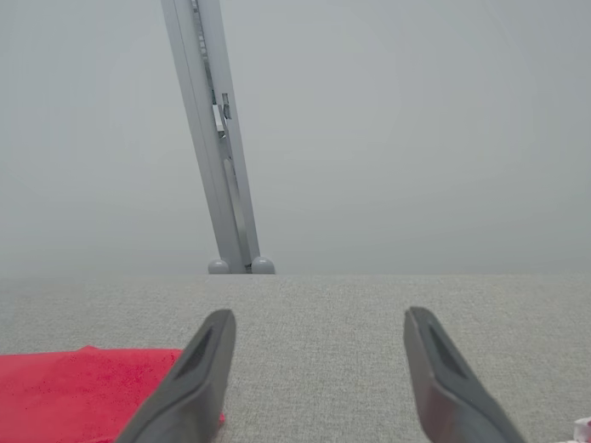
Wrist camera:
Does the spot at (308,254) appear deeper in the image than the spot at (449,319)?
Yes
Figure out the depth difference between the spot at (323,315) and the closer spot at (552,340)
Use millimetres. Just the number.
55
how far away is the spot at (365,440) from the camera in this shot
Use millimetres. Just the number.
204
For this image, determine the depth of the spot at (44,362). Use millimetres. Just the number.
254
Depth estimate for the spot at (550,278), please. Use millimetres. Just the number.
361
